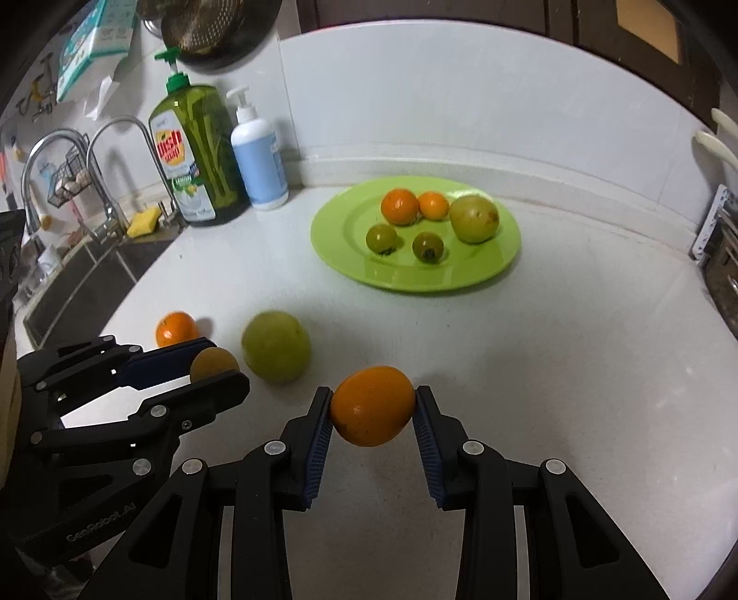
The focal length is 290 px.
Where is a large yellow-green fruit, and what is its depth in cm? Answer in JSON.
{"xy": [276, 346], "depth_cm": 17.0}
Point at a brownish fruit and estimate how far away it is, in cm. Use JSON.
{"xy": [213, 364], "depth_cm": 12.0}
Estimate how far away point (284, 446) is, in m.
0.077
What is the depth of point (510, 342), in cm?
20.0
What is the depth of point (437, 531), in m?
0.123
